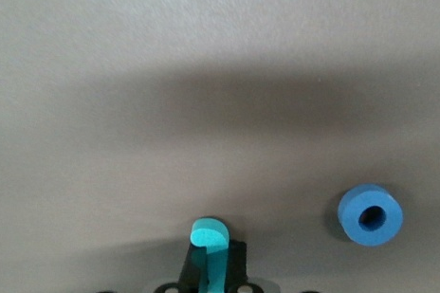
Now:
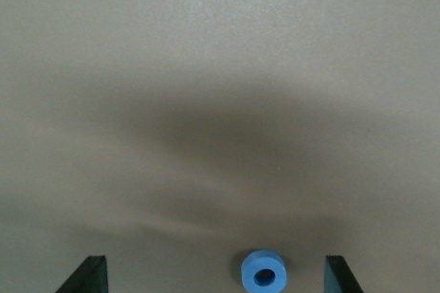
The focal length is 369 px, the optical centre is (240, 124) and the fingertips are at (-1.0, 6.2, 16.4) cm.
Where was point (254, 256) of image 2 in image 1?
[347, 198]
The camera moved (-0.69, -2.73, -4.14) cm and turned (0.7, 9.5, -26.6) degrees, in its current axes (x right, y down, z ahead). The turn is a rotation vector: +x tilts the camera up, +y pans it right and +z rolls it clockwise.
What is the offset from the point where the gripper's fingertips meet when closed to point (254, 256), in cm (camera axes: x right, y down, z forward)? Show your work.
Same point in image 1: (347, 198)
Lens distortion: small
With the camera's turn undone = (347, 198) rotated by (-0.7, -9.5, 26.6) degrees = (242, 226)
Disparity in y = 226 - 256 = -30 px
Pixels from centre = 226 - 124 = 102 px
Depth = (focal length * move down - pixels from centre * move ahead) / disparity = (369 * (-2.73) - 102 * (-4.14)) / (-30) = (-1007.37 - (-422.28)) / (-30) = -585.09 / (-30) = 19.5 cm
Right of the camera = (x - centre x) * depth / focal length = (254 - 240) * 19.5 / 369 = 0.7 cm
Down from the camera = (y - centre y) * depth / focal length = (256 - 124) * 19.5 / 369 = 7.0 cm
From the fingertips = (right, down, depth) - fingertips = (0.7, 7.0, 19.5) - (-1.0, 6.2, 16.4) = (1.7, 0.8, 3.1) cm
Between the fingers? no
